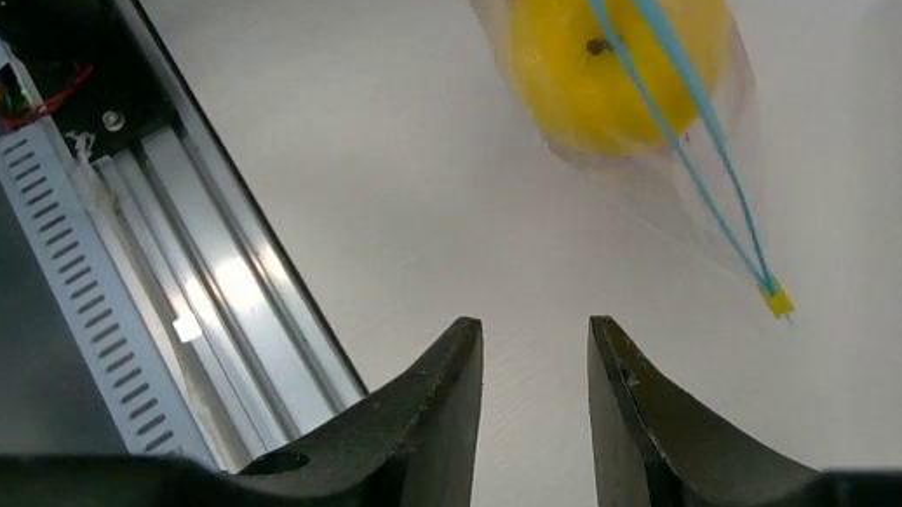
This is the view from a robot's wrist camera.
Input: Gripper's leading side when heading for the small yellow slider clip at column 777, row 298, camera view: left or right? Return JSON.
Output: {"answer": "right"}
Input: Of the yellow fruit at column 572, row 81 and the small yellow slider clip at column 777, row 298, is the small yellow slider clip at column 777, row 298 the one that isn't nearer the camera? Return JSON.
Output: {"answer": "yes"}
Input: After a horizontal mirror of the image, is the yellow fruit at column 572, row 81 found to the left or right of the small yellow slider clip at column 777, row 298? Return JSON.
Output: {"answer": "right"}
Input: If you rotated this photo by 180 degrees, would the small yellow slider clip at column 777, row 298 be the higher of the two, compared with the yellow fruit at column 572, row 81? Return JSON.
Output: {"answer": "yes"}
